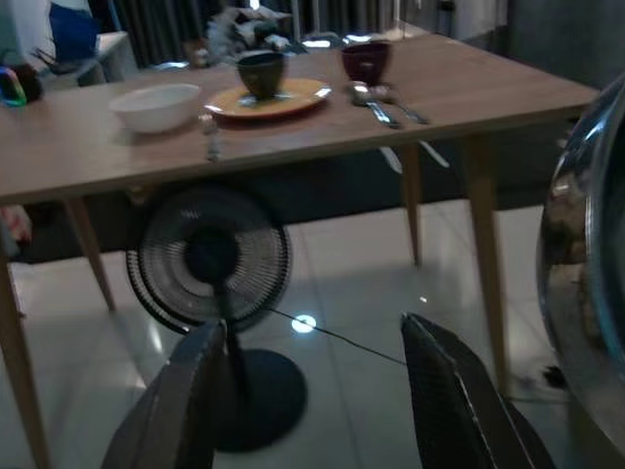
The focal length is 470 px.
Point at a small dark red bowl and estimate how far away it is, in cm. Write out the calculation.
Location: (364, 59)
Opposite edges: (343, 63), (387, 63)
Size in pixels = 387 - 343 = 44 px
Real size ≈ 7.4 cm
Depth = focal length × real size / size in pixels = 470 × 7.4 / 44 = 79.0 cm
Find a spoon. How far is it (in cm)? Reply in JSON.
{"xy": [360, 96], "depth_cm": 77.0}
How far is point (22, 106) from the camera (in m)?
1.090
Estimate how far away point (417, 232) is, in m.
1.439
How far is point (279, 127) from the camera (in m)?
0.739
